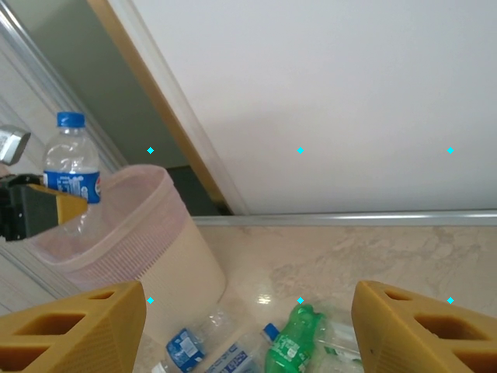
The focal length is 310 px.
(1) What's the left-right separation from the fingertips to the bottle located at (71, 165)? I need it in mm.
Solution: left 221
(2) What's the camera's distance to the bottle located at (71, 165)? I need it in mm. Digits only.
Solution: 376
